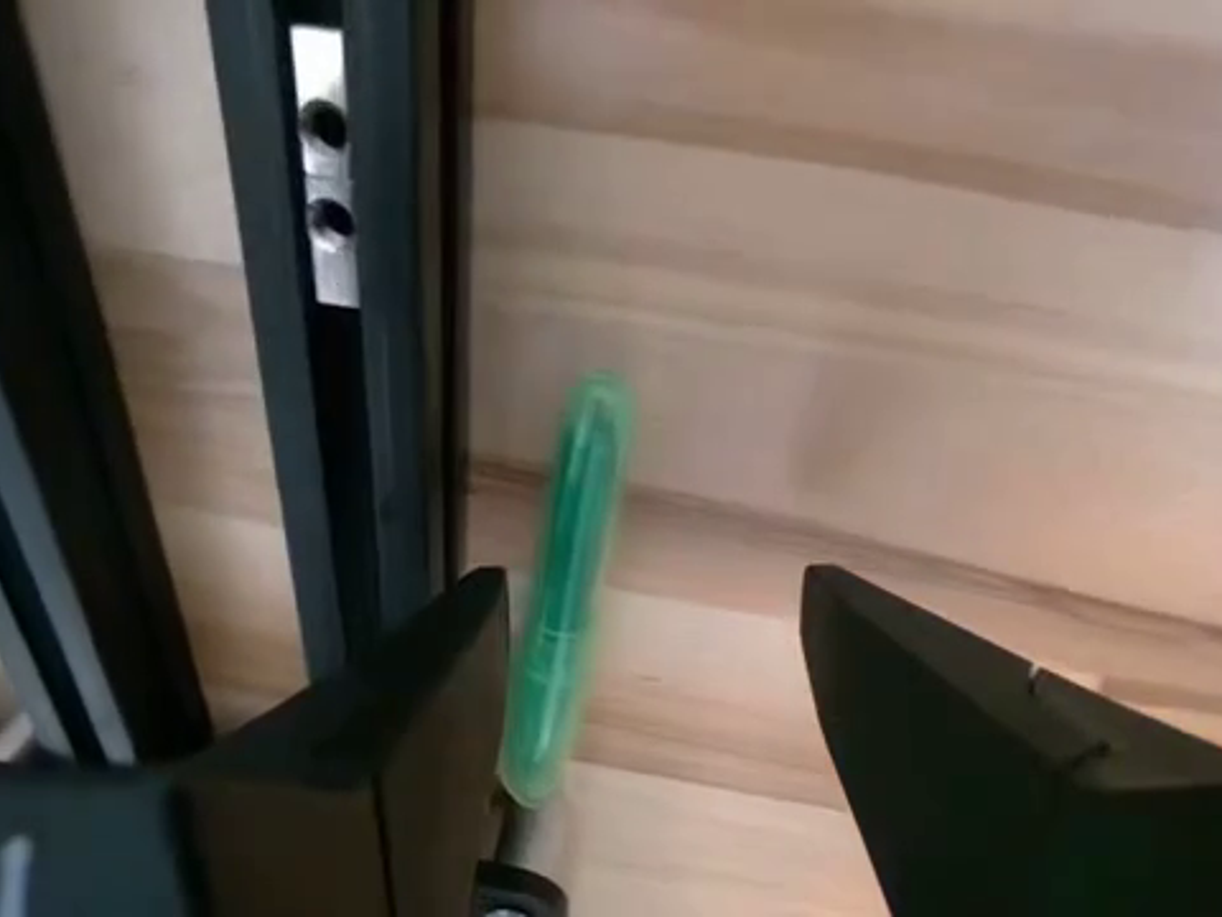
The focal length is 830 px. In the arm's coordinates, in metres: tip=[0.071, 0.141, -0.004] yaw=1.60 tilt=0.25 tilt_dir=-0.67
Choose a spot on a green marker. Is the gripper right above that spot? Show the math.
Green marker: at (558, 592)
Where the gripper would land: (674, 532)
Gap right in the picture ≈ -0.016 m
Gap up in the picture ≈ -0.006 m
Picture right, in the arm's axes = (cos(yaw), sin(yaw)) = (cos(1.60), sin(1.60)) = (-0.029, 1.000)
Picture up, in the arm's axes = (-sin(yaw), cos(yaw)) = (-1.000, -0.029)
Move = gap right · picture right + gap up · picture up = -0.016 · (-0.029, 1.000) + (-0.006) · (-1.000, -0.029) = (0.006, -0.016) m
Target = tip + move = (0.071, 0.141) + (0.006, -0.016) = (0.077, 0.125) m
Length of the move = √(0.006² + (-0.016)²) = 0.017 m
Lined up (within 0.02 m)? 0.017 < 0.02, so yes
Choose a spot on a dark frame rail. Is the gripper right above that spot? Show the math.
Dark frame rail: at (362, 357)
Where the gripper would land: (674, 532)
Gap right in the picture ≈ -0.037 m
Gap up in the picture ≈ 0.034 m
Picture right, in the arm's axes = (cos(yaw), sin(yaw)) = (cos(1.60), sin(1.60)) = (-0.029, 1.000)
Picture up, in the arm's axes = (-sin(yaw), cos(yaw)) = (-1.000, -0.029)
Move = gap right · picture right + gap up · picture up = -0.037 · (-0.029, 1.000) + 0.034 · (-1.000, -0.029) = (-0.033, -0.038) m
Target = tip + move = (0.071, 0.141) + (-0.033, -0.038) = (0.038, 0.103) m
Length of the move = √((-0.033)² + (-0.038)²) = 0.050 m
Lined up (within 0.02 m)? 0.050 ≥ 0.02, so no
